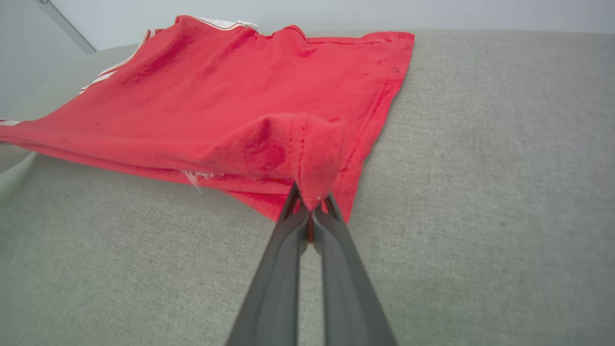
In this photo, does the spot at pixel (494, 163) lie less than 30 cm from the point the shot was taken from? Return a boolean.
true
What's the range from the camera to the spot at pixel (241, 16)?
54.2 cm
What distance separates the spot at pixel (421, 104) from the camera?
20.9 cm
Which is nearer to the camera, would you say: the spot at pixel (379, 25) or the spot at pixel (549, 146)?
the spot at pixel (549, 146)
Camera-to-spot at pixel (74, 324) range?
16.8 cm
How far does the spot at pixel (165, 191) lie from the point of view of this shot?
20.7 cm
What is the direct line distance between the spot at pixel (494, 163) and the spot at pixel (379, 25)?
42.0 cm
